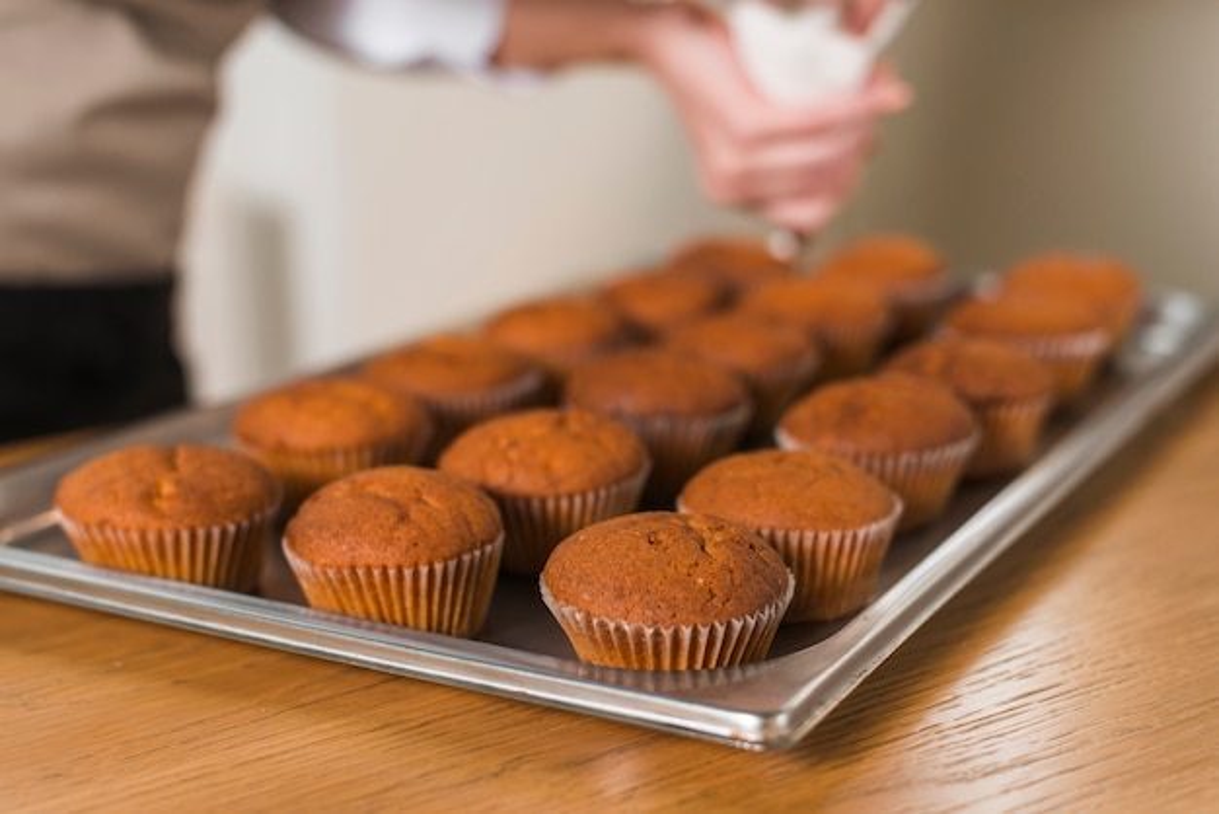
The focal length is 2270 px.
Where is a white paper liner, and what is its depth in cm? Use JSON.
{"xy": [670, 639], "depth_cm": 63.7}
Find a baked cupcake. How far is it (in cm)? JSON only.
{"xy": [666, 592], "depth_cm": 63.8}
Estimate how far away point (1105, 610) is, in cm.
69.6
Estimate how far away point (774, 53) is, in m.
0.954
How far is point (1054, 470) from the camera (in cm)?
78.4
